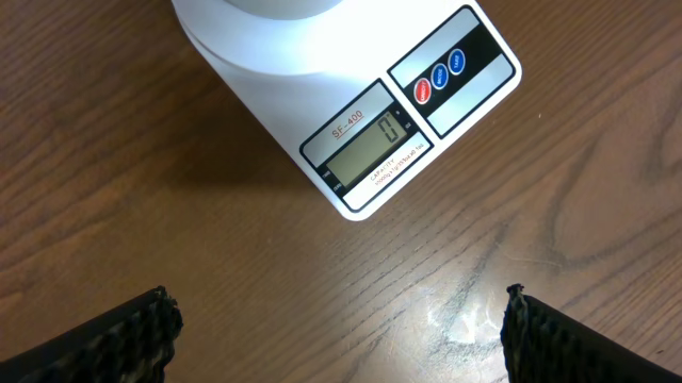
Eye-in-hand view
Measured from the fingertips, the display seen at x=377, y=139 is 140 mm away.
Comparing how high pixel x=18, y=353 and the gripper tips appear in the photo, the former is lower.
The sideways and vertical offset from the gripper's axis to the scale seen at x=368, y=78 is 15 mm to the right and 41 mm up.
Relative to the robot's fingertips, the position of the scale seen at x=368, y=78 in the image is higher.
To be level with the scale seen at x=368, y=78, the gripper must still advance 151 mm.
